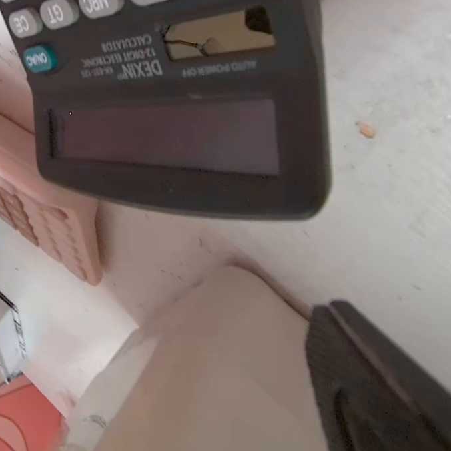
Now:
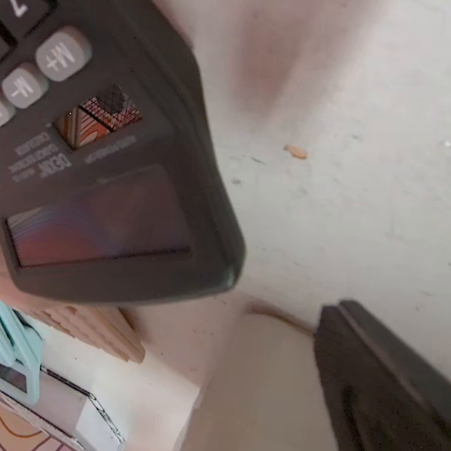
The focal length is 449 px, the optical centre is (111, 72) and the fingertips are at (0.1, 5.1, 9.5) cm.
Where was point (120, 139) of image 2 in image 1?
[236, 62]
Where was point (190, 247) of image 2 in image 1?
[276, 176]
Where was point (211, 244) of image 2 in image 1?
[300, 180]
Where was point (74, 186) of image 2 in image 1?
[155, 95]
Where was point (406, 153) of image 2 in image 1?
out of view
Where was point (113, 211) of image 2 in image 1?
[191, 128]
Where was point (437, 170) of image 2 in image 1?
out of view
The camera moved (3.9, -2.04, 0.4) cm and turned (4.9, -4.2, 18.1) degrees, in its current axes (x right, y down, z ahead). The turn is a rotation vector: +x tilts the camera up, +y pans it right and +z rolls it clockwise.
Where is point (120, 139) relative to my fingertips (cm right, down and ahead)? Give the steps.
Same point in image 1: (236, 62)
Lens distortion: small
Corrected for the turn = (236, 62) rotated by (-4.9, 4.2, -18.1) degrees = (268, 56)
Parallax in x = 268 - 120 = 148 px
Pixels from centre = 268 - 111 = 157 px
Depth = (focal length * move right - pixels from centre * move ahead) / parallax = (449 * 3.9 - 157 * 0.4) / 148 = (1751.1 - 62.8) / 148 = 1688.3 / 148 = 11.4 cm
Right of the camera = (x - centre x) * depth / focal length = (120 - 111) * 11.4 / 449 = 0.2 cm
Down from the camera = (y - centre y) * depth / focal length = (139 - 72) * 11.4 / 449 = 1.7 cm
Offset = (right, down, depth) - fingertips = (0.2, 1.7, 11.4) - (0.1, 5.1, 9.5) = (0.1, -3.4, 1.9) cm
Between the fingers? no
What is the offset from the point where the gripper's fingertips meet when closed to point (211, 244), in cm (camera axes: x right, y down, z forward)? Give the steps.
Same point in image 1: (300, 180)
Lens distortion: small
Corrected for the turn = (300, 180) rotated by (-4.9, 4.2, -18.1) degrees = (376, 152)
Parallax in x = 376 - 211 = 165 px
Pixels from centre = 376 - 111 = 265 px
Depth = (focal length * move right - pixels from centre * move ahead) / parallax = (449 * 3.9 - 265 * 0.4) / 165 = (1751.1 - 106) / 165 = 1645.1 / 165 = 10.0 cm
Right of the camera: about 2.2 cm
Down from the camera: about 3.6 cm
Offset = (right, down, depth) - fingertips = (2.2, 3.6, 10.0) - (0.1, 5.1, 9.5) = (2.1, -1.5, 0.5) cm
Between the fingers? maybe
